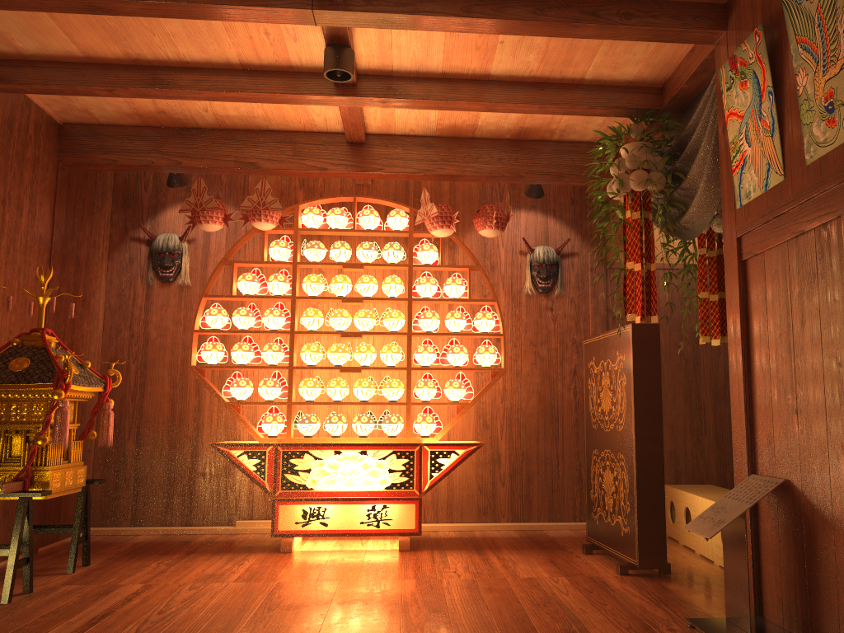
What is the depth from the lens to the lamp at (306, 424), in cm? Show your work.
Edge pixels: (293, 424), (320, 424)
Physical size across the line of sight ≈ 17.2 cm
Size in the image = 320 - 293 = 27 px
Focal length ≈ 730 px
Depth = focal length * physical size / size in the image = 730 * 17.2 / 27 = 465.0 cm
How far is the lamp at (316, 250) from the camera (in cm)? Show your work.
Edge pixels: (301, 250), (327, 250)
Physical size across the line of sight ≈ 17.0 cm
Size in the image = 327 - 301 = 26 px
Depth = focal length * physical size / size in the image = 730 * 17.0 / 26 = 477.3 cm
